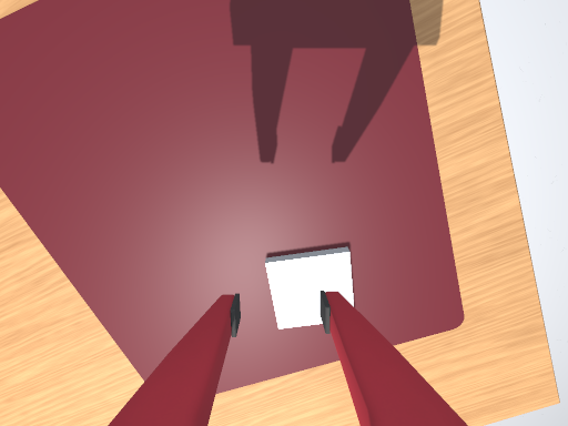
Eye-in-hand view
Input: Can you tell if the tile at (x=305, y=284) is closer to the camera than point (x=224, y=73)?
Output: No.
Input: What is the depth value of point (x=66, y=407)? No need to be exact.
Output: Approximately 33 cm.
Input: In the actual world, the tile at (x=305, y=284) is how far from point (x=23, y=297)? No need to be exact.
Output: Approximately 27 cm.
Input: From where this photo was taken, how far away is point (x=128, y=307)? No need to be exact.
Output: Approximately 28 cm.
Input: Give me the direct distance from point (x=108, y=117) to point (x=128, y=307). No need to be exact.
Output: Approximately 18 cm.
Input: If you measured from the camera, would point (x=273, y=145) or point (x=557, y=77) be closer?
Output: Point (x=273, y=145).
